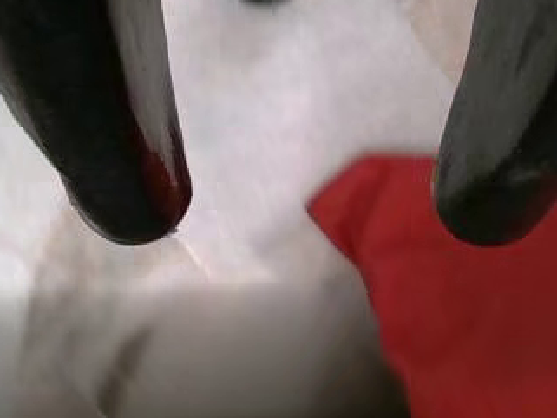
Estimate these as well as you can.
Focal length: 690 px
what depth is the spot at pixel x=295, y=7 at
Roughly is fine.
62 centimeters
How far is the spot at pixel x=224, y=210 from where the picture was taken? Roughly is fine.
64 centimeters
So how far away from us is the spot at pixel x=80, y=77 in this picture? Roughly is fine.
6 centimeters
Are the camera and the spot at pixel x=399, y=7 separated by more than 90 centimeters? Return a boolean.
False
